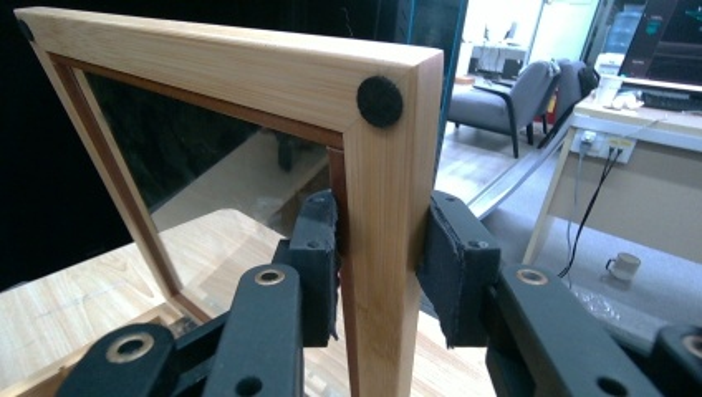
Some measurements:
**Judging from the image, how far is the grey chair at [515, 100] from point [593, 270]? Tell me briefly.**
Looks like 5.8 feet.

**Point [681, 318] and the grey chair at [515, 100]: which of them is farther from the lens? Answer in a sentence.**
That's the grey chair at [515, 100].

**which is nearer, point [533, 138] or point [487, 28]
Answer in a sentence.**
Point [533, 138] is closer.

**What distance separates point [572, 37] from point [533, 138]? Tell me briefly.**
~4.6 feet

